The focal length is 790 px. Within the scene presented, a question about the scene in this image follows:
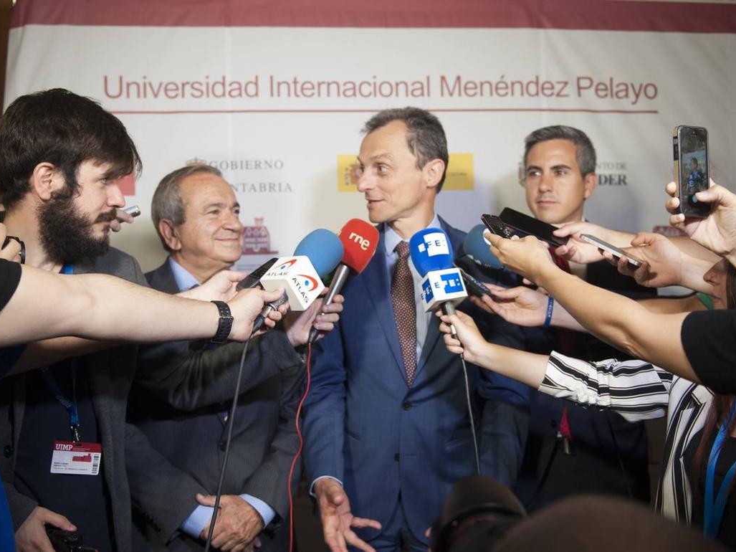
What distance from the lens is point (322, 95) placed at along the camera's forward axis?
4.18 meters

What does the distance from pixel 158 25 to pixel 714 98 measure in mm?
3035

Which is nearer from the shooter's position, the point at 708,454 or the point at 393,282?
the point at 708,454

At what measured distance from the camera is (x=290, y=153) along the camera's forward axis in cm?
415

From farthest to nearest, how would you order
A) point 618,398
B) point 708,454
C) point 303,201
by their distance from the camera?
point 303,201 > point 618,398 > point 708,454

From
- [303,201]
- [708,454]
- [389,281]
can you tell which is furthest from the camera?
[303,201]

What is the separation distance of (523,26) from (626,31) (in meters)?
0.59

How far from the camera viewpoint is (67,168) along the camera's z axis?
2.45 m

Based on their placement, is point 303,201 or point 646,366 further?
point 303,201

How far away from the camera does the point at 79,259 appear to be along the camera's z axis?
2.53m

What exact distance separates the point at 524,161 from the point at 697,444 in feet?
6.96

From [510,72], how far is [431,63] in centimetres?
43

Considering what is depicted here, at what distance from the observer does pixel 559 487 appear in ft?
9.80

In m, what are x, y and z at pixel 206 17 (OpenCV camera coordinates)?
(-0.84, -1.35, 4.14)

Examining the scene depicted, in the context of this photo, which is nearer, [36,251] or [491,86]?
[36,251]

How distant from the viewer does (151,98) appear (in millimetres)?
4095

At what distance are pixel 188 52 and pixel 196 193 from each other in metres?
1.01

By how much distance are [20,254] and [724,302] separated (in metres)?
1.88

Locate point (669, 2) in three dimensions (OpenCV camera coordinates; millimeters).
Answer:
(1674, -1517, 4370)

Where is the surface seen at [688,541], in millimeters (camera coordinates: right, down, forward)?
(307, 254, 754)

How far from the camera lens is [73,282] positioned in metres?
1.83

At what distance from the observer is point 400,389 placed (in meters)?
2.76

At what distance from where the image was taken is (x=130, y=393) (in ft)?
9.61
